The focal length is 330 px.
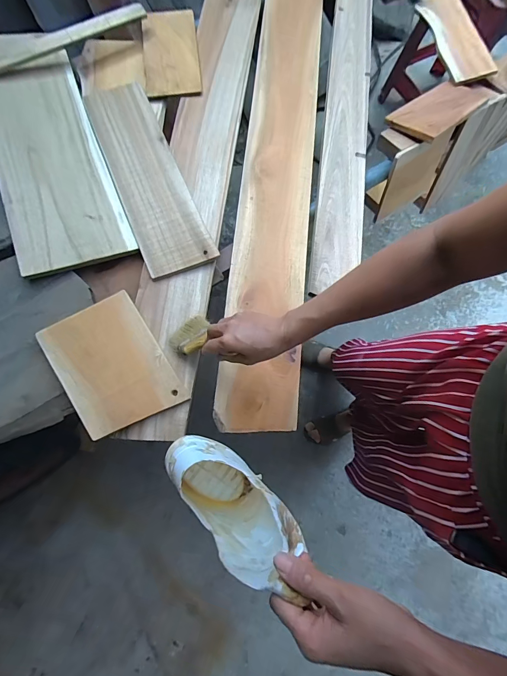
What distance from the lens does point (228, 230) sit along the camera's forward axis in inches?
52.98

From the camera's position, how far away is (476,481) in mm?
344

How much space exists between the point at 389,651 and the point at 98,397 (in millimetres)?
524

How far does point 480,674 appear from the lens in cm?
24.0

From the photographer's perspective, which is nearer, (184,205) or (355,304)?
(355,304)

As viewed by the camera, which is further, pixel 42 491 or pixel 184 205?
pixel 42 491

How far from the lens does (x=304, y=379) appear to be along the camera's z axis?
122.1 cm

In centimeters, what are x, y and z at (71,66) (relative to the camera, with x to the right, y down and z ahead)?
(-44.7, -66.5, 81.7)

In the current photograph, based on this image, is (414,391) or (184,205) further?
(184,205)

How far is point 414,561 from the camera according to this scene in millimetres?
1103

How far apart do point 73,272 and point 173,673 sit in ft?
4.065

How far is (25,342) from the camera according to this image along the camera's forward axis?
640 millimetres

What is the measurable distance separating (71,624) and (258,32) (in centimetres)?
186.1

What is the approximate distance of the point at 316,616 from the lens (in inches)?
10.86

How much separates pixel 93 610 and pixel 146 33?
1.687 meters

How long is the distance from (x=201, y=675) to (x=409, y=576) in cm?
72.5

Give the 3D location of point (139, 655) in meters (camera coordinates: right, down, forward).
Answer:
(-0.362, 1.008, 1.058)

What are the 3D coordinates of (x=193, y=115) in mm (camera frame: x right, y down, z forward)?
(-143, -531, 796)

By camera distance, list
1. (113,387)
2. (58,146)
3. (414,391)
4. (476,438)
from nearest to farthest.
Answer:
(476,438) → (414,391) → (113,387) → (58,146)

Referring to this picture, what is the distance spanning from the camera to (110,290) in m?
0.687

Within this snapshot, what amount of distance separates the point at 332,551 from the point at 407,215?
1297 mm

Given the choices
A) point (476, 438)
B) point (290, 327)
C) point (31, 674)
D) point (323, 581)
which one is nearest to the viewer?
point (323, 581)

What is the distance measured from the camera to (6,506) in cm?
112.9
